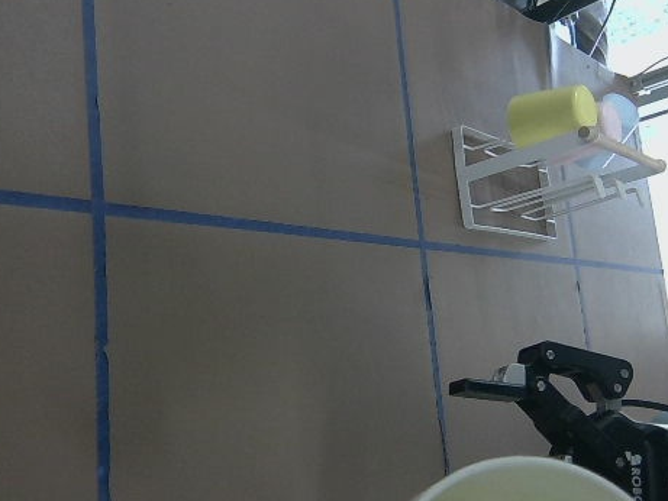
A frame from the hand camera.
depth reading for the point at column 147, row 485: 0.48 m
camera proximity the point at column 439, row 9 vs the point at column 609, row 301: the point at column 439, row 9
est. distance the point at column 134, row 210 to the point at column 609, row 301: 0.87 m
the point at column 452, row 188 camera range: 0.84 m
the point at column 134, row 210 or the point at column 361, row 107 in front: the point at column 134, row 210
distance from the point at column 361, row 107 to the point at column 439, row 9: 0.26 m
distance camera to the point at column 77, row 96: 0.50 m
